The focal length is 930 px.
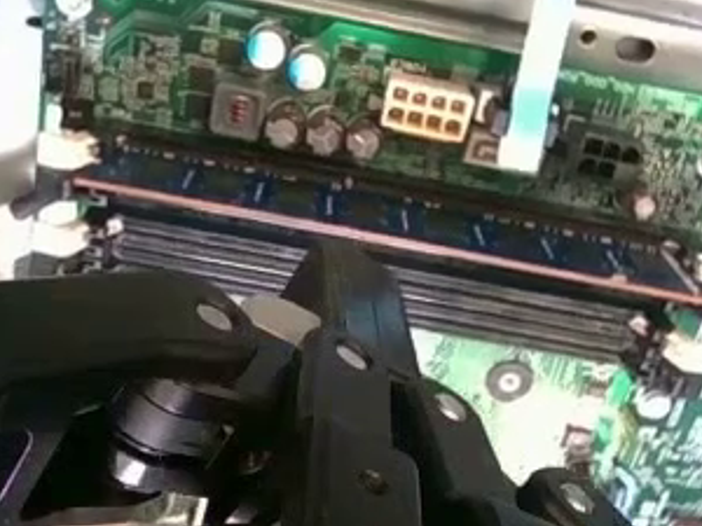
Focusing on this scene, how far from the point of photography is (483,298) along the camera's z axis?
0.224 metres

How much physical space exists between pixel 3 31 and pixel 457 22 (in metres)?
0.104

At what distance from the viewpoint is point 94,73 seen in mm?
208

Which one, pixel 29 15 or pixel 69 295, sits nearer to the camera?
pixel 69 295

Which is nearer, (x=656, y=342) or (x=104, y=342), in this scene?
(x=104, y=342)

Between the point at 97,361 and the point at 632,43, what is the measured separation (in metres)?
0.166

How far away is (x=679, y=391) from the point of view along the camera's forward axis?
8.68 inches

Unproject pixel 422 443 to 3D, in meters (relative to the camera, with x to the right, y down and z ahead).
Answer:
(0.009, 0.022, 0.114)

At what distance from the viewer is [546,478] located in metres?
0.117

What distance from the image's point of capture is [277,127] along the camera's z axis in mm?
201

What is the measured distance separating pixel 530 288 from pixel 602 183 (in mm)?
30

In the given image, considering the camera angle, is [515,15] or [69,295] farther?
[515,15]

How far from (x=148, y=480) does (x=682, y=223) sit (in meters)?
0.160

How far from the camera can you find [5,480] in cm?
8.9

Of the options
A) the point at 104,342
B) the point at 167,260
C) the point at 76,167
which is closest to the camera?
the point at 104,342

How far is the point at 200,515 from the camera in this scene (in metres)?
0.110

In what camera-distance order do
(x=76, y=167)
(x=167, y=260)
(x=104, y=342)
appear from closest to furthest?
(x=104, y=342), (x=76, y=167), (x=167, y=260)

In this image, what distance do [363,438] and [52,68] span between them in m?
0.139

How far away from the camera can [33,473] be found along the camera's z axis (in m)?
0.093

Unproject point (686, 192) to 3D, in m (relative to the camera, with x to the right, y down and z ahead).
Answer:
(0.078, -0.016, 0.220)

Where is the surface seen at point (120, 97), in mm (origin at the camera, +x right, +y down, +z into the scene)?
(-52, -37, 210)

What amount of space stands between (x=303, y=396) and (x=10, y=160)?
0.147 meters

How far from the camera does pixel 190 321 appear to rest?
4.23 inches
